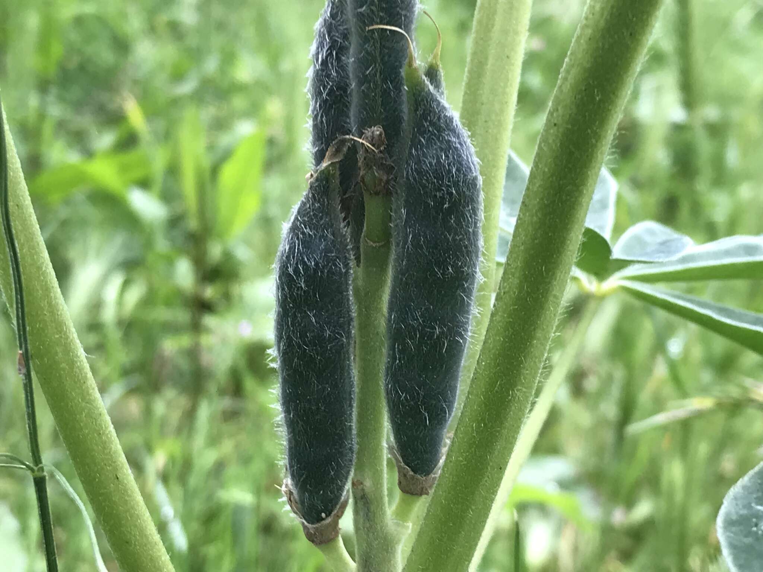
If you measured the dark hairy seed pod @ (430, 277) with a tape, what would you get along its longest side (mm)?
49
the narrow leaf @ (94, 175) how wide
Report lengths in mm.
10
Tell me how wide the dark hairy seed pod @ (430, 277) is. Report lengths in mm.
9
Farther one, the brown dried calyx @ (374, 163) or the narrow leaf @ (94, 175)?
narrow leaf
